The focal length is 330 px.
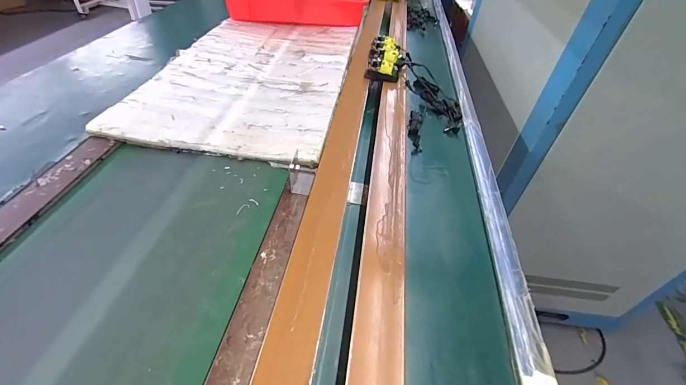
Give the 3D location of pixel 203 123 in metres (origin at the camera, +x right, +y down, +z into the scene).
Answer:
(-0.259, -0.127, 0.608)

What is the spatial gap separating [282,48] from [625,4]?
73.4cm

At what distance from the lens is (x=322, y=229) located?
1.285 feet

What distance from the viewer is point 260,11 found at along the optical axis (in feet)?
3.35

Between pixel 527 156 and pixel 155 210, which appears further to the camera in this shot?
pixel 527 156

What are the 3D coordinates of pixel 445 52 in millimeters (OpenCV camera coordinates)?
(313, -429, 1004)

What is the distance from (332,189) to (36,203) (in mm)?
410

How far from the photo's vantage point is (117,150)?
55.3 centimetres

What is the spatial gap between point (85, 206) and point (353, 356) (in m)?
0.43

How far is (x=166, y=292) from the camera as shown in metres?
0.37

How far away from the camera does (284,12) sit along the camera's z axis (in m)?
1.03

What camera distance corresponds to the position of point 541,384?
321 mm

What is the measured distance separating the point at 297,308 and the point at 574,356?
1368 mm

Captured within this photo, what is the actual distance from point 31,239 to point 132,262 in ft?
0.47

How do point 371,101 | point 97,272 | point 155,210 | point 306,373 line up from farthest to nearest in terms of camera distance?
point 371,101 → point 155,210 → point 97,272 → point 306,373

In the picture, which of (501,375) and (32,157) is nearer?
(501,375)

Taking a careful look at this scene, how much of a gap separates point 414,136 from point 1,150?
27.75 inches

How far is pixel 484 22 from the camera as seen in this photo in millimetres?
1111

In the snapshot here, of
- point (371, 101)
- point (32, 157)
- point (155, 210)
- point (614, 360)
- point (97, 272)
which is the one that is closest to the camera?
point (97, 272)

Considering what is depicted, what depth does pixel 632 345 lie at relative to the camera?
1.20 m

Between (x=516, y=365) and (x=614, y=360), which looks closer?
(x=516, y=365)

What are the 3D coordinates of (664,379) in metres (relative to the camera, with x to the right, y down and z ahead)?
(1.125, 0.654, 1.150)

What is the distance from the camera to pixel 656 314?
130.1 cm
